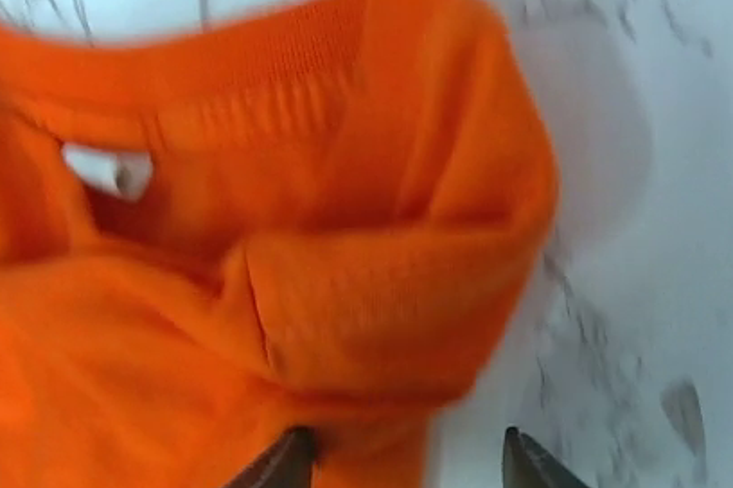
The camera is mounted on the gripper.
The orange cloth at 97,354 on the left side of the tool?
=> Yep.
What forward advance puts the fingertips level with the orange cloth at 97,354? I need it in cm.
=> 3.6
